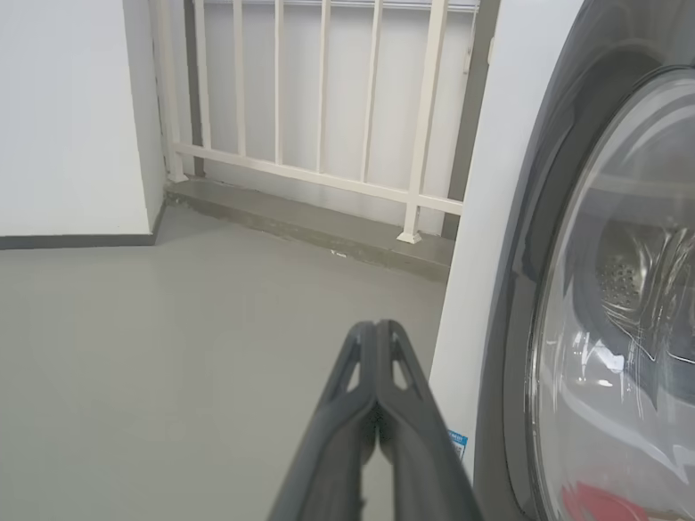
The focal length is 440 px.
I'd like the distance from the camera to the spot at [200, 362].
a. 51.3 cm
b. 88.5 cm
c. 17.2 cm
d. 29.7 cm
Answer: b
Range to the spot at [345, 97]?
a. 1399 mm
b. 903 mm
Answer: a
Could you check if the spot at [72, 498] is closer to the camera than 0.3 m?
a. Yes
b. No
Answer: b
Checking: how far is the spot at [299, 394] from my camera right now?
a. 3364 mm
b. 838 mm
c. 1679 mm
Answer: b
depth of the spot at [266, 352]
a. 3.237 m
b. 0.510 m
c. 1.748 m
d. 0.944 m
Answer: d
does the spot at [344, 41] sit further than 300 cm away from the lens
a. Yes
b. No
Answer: b
